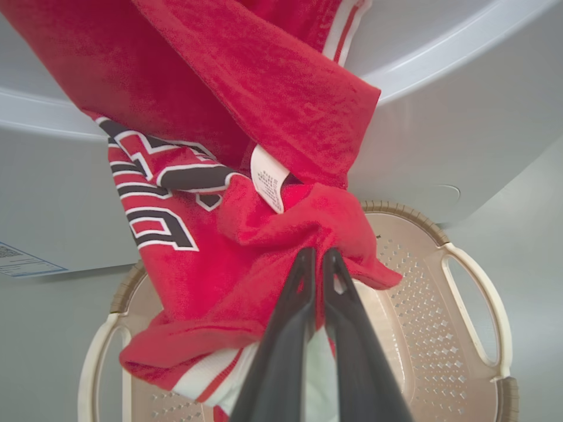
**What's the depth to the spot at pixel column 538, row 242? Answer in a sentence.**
I'd estimate 373 mm.

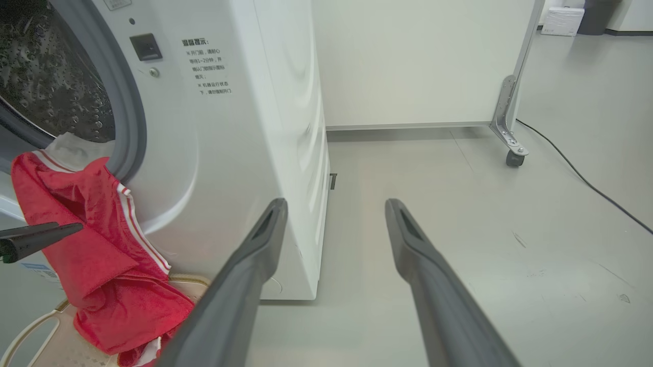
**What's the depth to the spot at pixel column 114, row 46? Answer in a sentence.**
I'd estimate 210 mm.

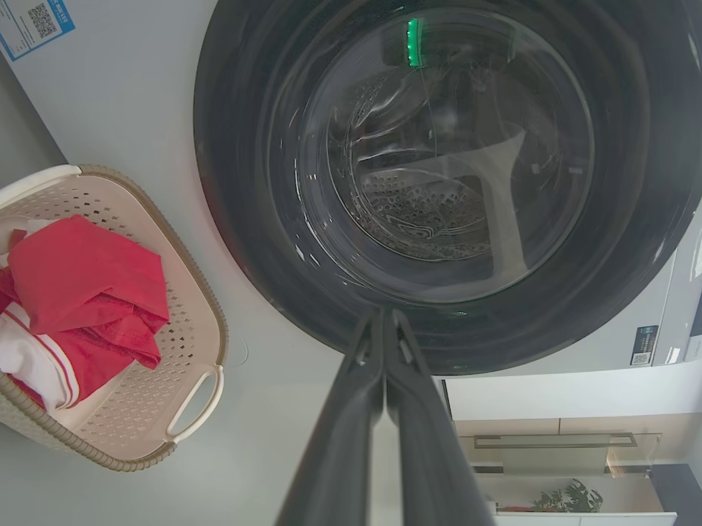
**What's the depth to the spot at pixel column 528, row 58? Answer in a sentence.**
I'd estimate 295 mm.

